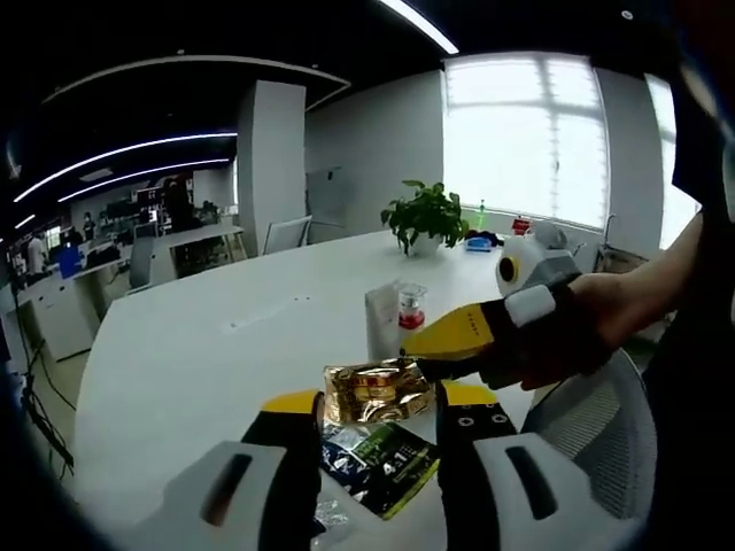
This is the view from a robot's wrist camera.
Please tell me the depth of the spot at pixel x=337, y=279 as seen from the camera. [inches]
approx. 32.1 in

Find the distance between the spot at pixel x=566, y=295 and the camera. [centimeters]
approx. 13.5 cm

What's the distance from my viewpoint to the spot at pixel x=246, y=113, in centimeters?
approx. 225.3 cm

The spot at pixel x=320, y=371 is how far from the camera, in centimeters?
approx. 39.4 cm

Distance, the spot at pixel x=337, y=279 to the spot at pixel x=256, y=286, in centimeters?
approx. 28.1 cm

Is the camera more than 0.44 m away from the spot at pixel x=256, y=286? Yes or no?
yes

